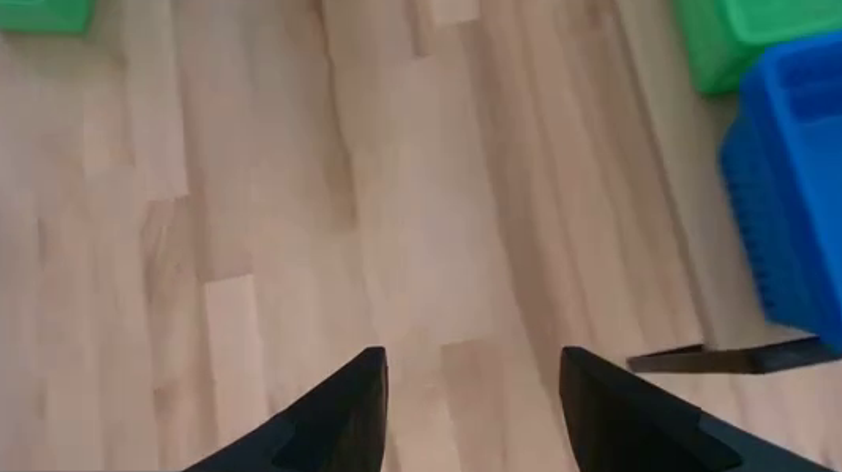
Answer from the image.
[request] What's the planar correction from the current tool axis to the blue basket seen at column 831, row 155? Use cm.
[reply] 17 centimetres to the right / 3 centimetres up.
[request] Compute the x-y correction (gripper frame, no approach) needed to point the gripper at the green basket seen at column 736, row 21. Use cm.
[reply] 11 centimetres to the right / 8 centimetres up.
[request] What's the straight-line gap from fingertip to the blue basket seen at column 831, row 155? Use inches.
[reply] 9 inches.
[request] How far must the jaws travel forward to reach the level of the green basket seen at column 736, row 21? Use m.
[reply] 0.13 metres.
